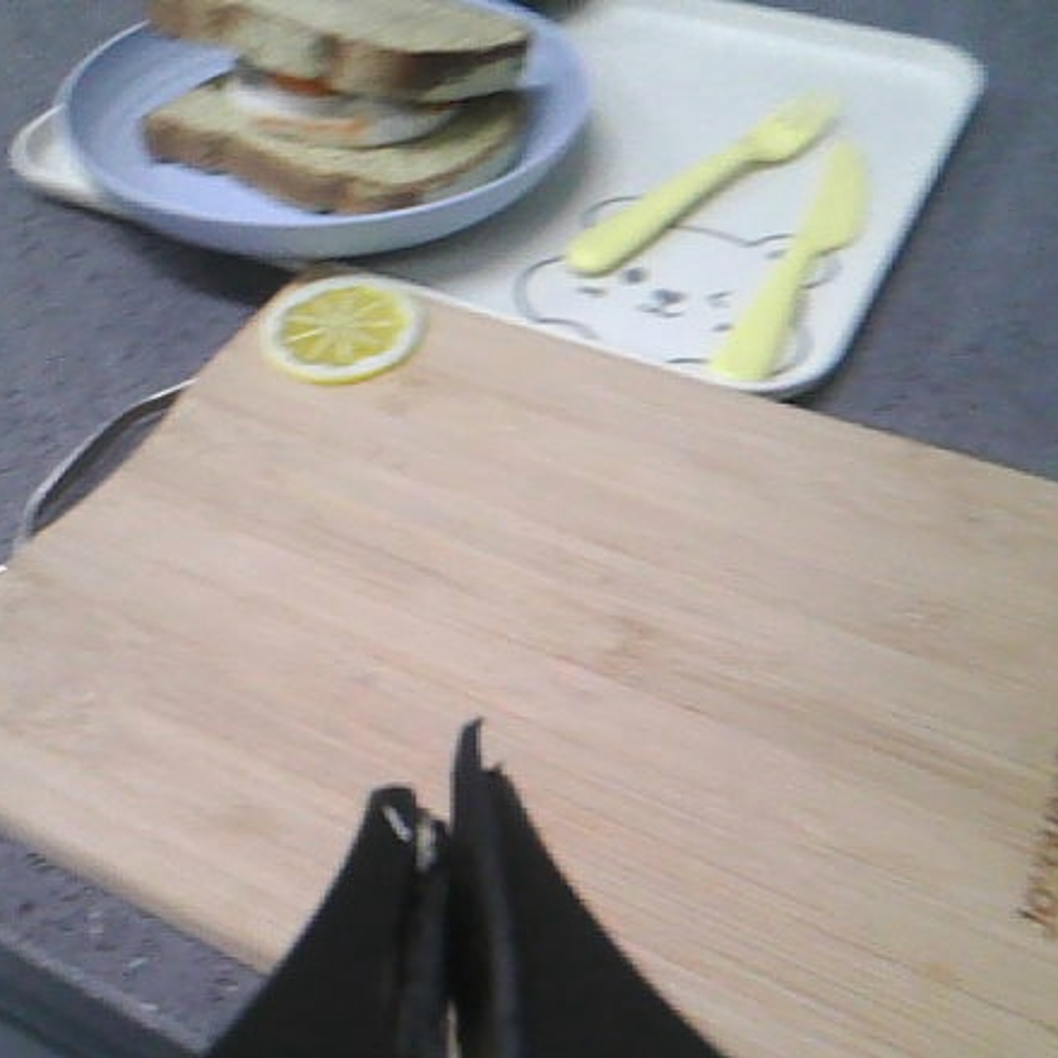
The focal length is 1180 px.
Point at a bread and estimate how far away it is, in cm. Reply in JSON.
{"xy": [198, 131], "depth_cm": 49.8}
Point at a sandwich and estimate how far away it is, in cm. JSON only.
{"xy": [359, 107], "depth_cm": 48.2}
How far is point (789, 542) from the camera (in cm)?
36.2
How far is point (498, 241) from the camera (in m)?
0.495
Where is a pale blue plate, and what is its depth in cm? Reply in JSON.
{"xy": [138, 70], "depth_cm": 55.1}
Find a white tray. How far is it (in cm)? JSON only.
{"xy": [684, 70], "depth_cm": 57.6}
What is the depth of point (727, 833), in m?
0.300
